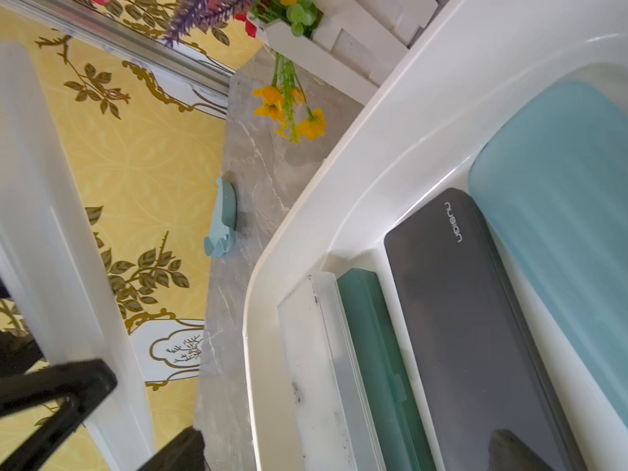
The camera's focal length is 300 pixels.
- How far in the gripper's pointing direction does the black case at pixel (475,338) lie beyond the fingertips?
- 8.3 cm
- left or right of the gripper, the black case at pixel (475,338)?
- right
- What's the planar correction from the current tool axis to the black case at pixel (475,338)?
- 7.9 cm to the right and 2.5 cm down
